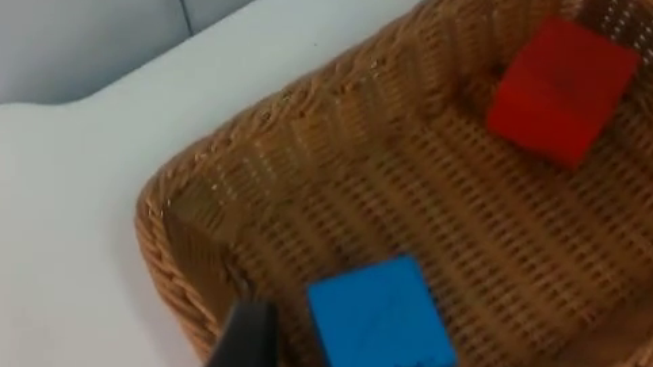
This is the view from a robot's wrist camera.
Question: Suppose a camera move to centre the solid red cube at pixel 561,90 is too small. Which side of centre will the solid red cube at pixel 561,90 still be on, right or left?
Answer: right

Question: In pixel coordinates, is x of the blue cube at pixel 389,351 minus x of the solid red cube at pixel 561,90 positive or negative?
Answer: negative

